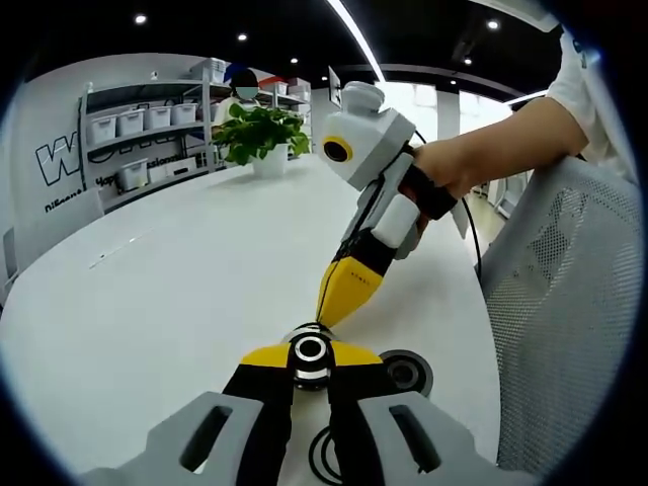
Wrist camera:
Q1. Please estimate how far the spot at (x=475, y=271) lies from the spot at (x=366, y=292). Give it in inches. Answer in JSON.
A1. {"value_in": 7.6}

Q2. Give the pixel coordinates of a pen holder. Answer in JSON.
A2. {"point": null}

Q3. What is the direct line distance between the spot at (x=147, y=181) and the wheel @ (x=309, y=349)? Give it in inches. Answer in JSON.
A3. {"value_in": 97.5}

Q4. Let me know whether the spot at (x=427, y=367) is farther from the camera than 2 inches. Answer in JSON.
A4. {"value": true}

